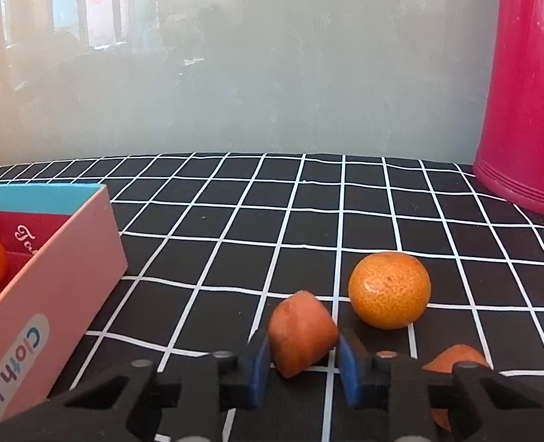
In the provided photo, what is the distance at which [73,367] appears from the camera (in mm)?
157

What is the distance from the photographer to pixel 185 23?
1.188ft

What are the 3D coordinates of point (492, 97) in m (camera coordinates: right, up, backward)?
(0.202, 0.121, -0.291)

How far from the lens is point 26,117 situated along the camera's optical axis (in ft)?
1.472

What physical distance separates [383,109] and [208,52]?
0.652 feet

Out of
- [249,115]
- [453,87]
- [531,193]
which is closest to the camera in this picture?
[531,193]

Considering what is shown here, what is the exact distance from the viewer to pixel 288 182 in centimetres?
31.9

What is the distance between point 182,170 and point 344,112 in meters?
0.178

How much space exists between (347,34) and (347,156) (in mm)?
129

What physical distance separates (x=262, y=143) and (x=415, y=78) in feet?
0.599

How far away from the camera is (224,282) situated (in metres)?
0.212

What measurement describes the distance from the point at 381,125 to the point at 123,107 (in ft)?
1.005

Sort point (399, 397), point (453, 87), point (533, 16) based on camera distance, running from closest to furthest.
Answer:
point (399, 397)
point (533, 16)
point (453, 87)

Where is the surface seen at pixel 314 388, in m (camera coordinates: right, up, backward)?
(0.017, -0.071, -0.147)

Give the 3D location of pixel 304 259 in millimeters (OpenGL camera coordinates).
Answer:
(20, -23, -227)

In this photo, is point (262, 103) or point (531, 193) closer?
point (531, 193)

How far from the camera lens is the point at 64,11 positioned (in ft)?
1.203

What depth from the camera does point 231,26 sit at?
0.358 m

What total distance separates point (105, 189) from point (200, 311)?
0.086 m

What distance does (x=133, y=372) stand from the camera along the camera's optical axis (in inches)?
3.23

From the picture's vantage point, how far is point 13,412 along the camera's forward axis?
11.4cm

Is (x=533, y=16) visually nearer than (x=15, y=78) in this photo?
Yes

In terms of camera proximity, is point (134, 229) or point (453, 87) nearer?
point (134, 229)
